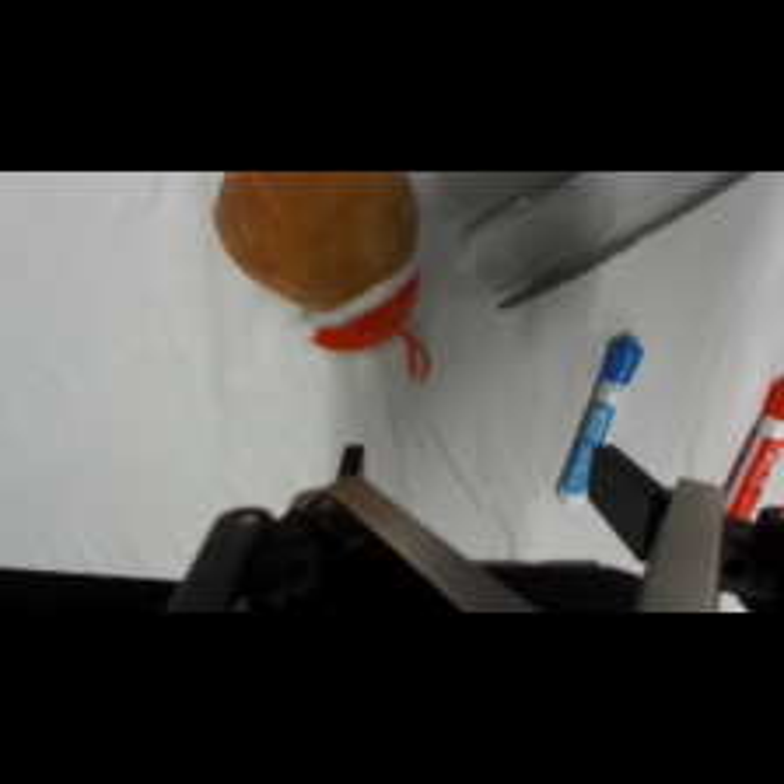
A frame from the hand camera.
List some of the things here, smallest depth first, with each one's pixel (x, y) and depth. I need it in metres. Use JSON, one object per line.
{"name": "brown plush toy", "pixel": [341, 246], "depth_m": 0.201}
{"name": "black metal tongs", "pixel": [589, 260], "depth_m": 0.263}
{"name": "blue marker", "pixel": [624, 355], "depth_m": 0.273}
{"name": "red marker", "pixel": [764, 449], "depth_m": 0.292}

